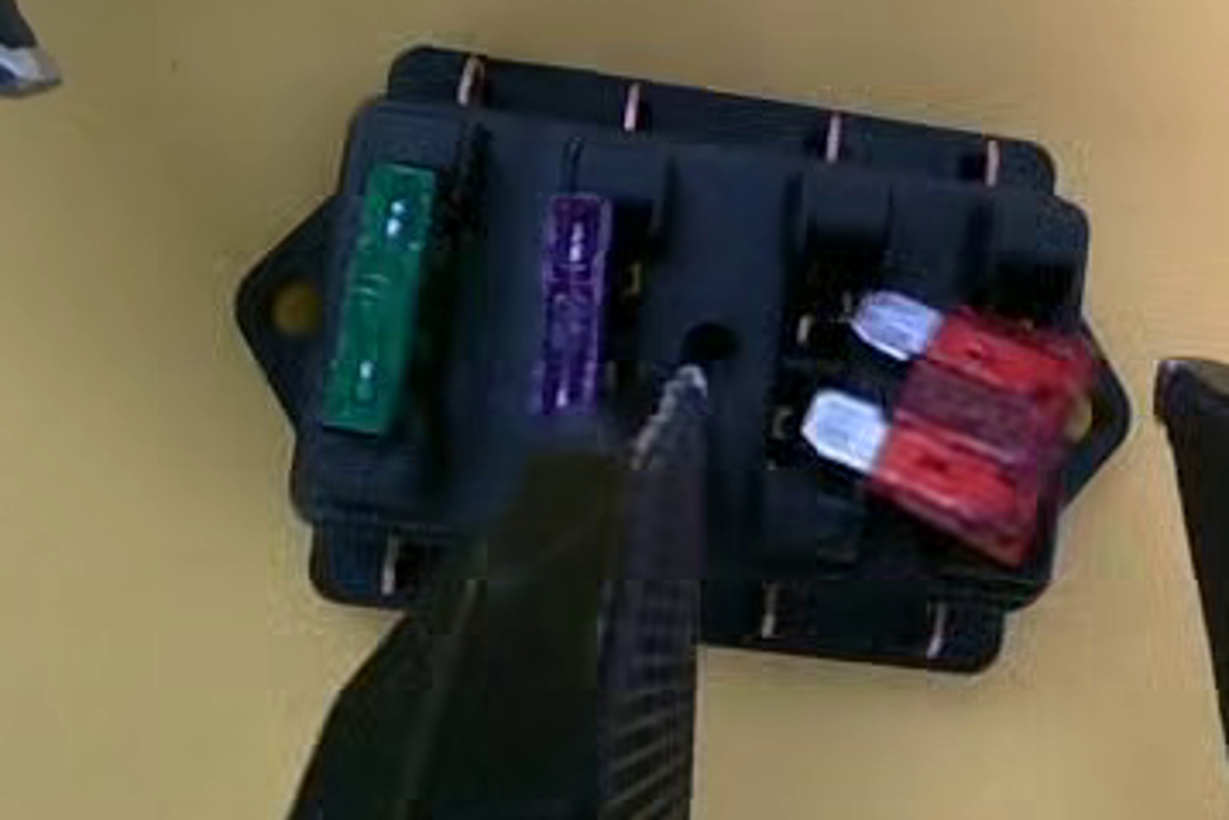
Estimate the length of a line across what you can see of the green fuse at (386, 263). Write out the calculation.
Actual size ≈ 2.2 cm
Edges: (358, 429), (404, 165)
Apparent size = √((404 − 358)² + (429 − 165)²) = 268 px
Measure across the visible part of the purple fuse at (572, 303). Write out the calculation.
Actual size ≈ 1.8 cm
Edges: (566, 408), (580, 196)
Apparent size = √((580 − 566)² + (408 − 196)²) = 212 px
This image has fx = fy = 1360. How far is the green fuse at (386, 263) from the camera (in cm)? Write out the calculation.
Distance from the camera = focal length × actual size / apparent size = 1360 × 2.2 / 268 = 11.2 cm
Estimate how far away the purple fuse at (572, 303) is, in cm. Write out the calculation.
Distance from the camera = focal length × actual size / apparent size = 1360 × 1.8 / 212 = 11.5 cm
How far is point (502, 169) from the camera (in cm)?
11.8
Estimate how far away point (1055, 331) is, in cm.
12.0
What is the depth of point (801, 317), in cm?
11.9
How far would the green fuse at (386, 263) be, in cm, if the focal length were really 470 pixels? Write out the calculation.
Distance from the camera = focal length × actual size / apparent size = 470 × 2.2 / 268 = 3.9 cm
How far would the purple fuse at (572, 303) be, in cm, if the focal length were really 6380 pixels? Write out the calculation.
Distance from the camera = focal length × actual size / apparent size = 6380 × 1.8 / 212 = 54.2 cm
